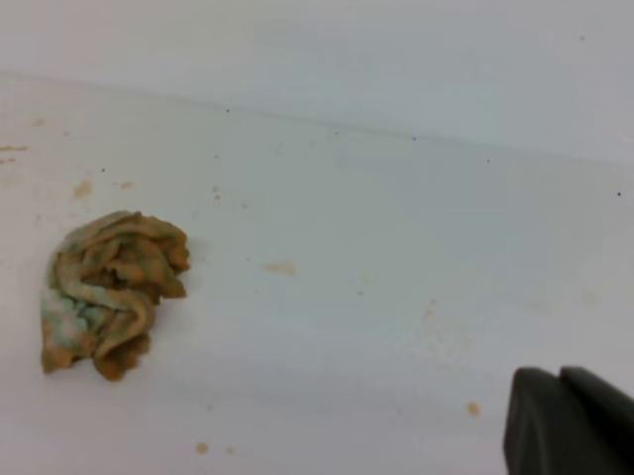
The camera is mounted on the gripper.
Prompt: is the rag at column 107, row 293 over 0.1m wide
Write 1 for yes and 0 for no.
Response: 0

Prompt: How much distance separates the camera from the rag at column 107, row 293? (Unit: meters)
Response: 0.325m.

